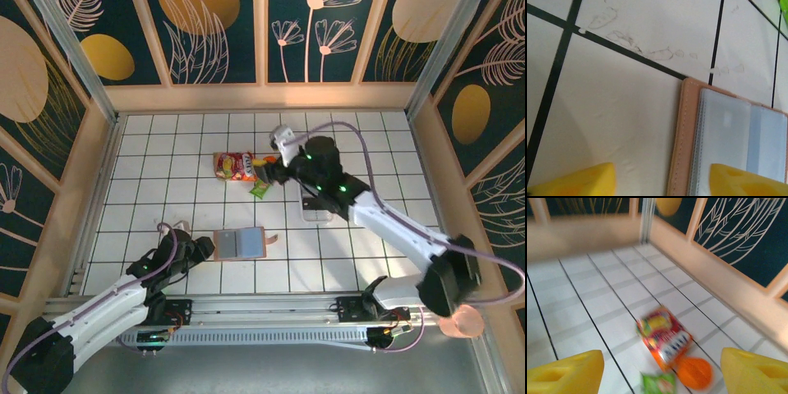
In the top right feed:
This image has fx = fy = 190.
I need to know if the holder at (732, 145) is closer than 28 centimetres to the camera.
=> yes
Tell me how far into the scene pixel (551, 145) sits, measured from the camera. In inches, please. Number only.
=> 3.3
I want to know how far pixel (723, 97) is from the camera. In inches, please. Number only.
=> 5.3
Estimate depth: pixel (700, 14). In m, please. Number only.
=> 0.142
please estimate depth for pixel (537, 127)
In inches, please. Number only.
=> 3.2
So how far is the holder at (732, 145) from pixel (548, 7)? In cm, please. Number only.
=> 14.0
